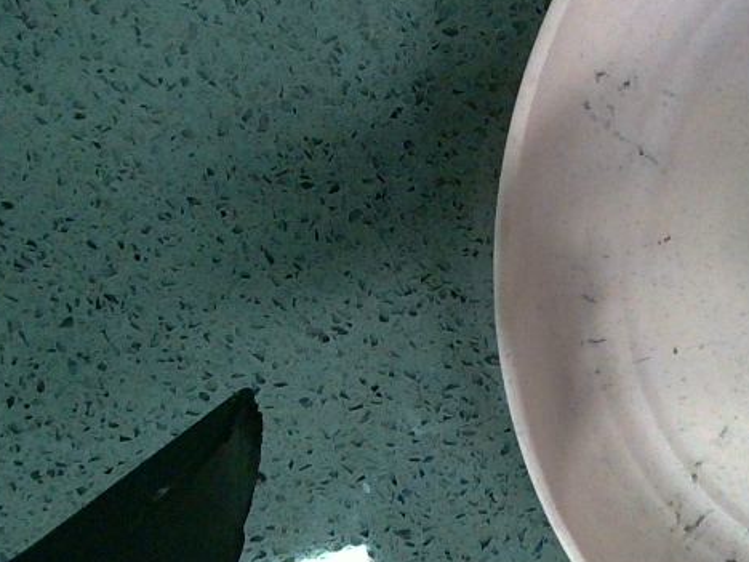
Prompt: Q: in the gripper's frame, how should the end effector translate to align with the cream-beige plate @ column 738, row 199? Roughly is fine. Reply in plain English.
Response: Jog 51 mm to the right and 15 mm up.

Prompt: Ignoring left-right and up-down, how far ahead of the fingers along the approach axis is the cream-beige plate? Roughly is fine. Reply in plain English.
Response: About 51 mm along the axis.

